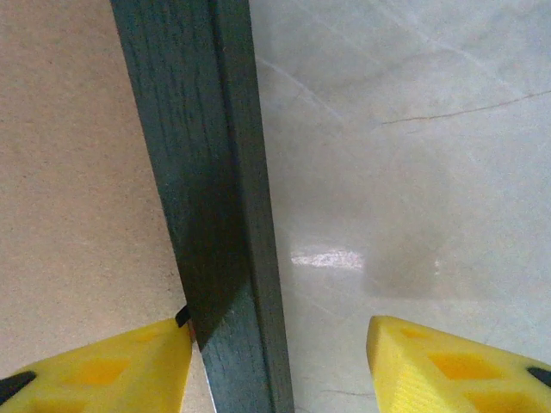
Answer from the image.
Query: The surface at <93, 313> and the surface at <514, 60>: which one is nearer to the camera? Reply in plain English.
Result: The surface at <514, 60> is closer to the camera.
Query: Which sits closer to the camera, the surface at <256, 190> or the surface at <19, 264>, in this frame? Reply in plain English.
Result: The surface at <256, 190> is closest.
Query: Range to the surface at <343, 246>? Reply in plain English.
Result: The surface at <343, 246> sits about 0.097 m away.
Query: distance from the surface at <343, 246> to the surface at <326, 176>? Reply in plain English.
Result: roughly 0.022 m
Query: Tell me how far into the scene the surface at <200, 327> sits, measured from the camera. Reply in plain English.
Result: Maybe 0.092 m.
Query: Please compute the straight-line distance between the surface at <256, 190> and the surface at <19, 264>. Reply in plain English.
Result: About 0.103 m apart.
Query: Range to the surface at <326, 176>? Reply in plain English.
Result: The surface at <326, 176> sits about 0.090 m away.
